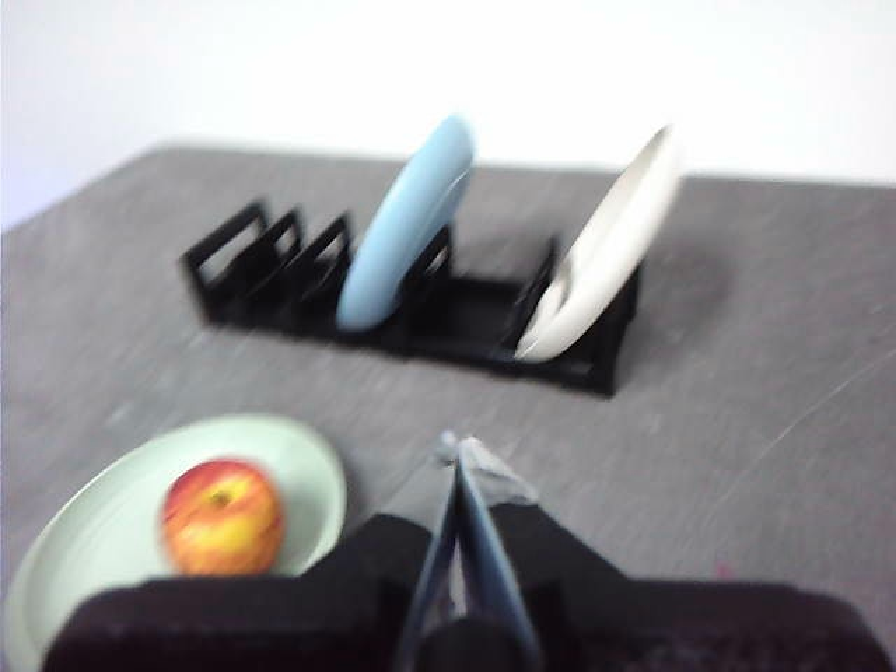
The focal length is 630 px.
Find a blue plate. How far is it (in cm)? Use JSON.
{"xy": [417, 206], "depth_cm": 44.4}
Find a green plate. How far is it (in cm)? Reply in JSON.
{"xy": [101, 545], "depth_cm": 43.3}
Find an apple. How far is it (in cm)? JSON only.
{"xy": [221, 511], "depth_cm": 36.1}
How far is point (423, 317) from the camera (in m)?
0.581
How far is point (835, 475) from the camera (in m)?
0.412
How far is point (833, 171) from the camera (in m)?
0.714
